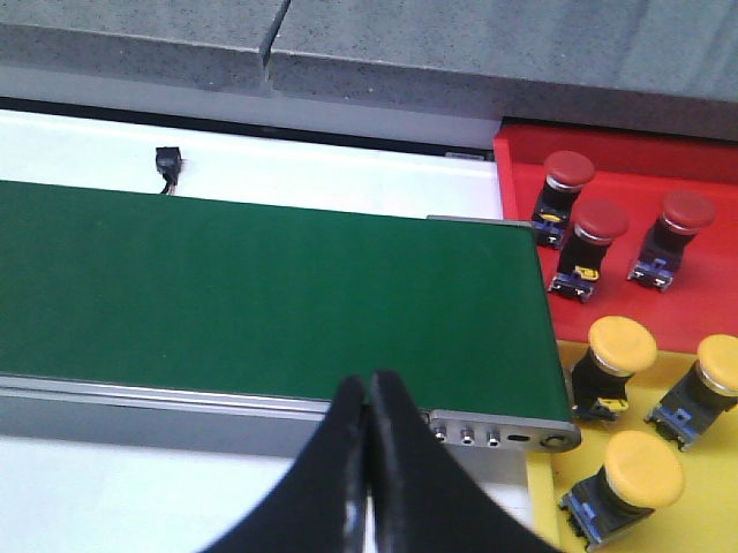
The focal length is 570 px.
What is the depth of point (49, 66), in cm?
52.2
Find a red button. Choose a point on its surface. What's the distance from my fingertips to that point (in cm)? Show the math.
Where the fingertips would meet: at (380, 418), depth ~ 11.7 cm
Red button: at (570, 167), depth ~ 43.5 cm
Forward = object depth - fingertip depth = 43.5 - 11.7 = 31.8 cm
Right of the fingertips ~ 15.3 cm
Down from the fingertips ~ -10.5 cm
Distance = sqrt(forward**2 + right**2 + down**2) = sqrt(31.8**2 + 15.3**2 + (-10.5)**2) = 36.8 cm
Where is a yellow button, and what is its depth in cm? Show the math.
Location: (644, 471)
Opposite edges: (605, 470), (682, 470)
Span in the image = 682 - 605 = 77 px
Actual span ~ 3.5 cm
Distance = focal length * actual span / span in the image = 570 * 3.5 / 77 = 25.9 cm
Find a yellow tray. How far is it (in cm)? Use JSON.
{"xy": [698, 524], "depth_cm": 33.2}
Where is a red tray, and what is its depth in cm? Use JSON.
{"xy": [639, 166], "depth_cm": 55.0}
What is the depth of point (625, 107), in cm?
50.0
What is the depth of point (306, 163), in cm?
54.3
